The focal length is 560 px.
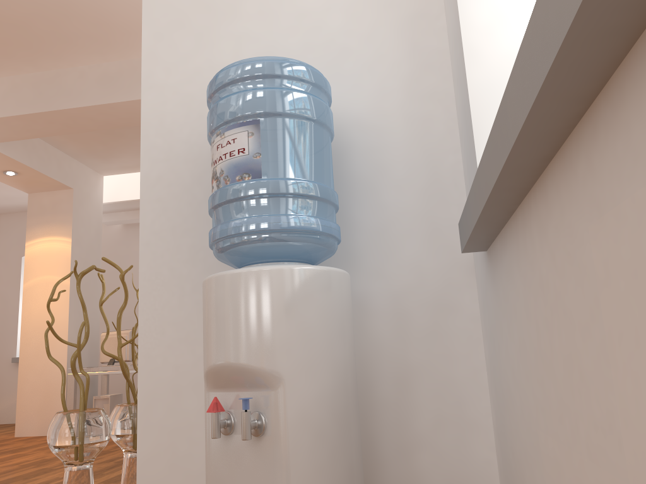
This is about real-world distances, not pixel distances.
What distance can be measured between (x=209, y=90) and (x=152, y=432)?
1.10 m

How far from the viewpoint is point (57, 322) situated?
678cm

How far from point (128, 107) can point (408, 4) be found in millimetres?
3696

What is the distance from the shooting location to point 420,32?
6.38ft

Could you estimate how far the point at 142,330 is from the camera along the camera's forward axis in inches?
74.1

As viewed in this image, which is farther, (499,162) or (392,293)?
(392,293)

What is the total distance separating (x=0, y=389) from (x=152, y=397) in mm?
8480

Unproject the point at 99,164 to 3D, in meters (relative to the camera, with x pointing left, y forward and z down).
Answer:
(2.97, 7.42, -1.03)

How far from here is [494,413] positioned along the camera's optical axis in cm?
159

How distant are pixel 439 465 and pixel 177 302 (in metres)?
0.98

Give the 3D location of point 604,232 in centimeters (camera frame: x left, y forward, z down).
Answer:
(-31, 61, -1)

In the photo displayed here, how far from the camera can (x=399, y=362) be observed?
5.69 ft

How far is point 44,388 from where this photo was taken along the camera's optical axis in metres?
6.64

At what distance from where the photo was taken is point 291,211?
4.76 feet

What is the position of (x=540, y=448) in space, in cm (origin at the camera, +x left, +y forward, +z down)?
(-40, 103, 38)

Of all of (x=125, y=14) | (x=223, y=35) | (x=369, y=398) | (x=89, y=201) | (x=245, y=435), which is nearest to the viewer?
(x=245, y=435)

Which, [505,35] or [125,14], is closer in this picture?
[505,35]

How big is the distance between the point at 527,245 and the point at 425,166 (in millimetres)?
888

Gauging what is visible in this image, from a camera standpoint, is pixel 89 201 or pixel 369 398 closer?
pixel 369 398

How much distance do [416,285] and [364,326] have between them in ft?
0.69

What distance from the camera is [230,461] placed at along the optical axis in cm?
139

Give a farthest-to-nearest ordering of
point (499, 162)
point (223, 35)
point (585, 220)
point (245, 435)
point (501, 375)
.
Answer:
point (223, 35)
point (501, 375)
point (245, 435)
point (499, 162)
point (585, 220)

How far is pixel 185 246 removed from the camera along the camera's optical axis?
1.92 metres
